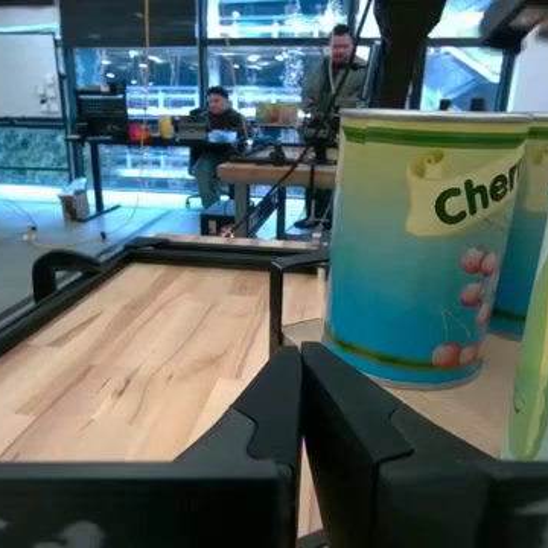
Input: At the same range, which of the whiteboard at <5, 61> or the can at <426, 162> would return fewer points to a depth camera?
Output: the can
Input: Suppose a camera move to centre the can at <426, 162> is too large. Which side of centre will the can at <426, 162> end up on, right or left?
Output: left
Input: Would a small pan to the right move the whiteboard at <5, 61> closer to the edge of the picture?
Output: yes
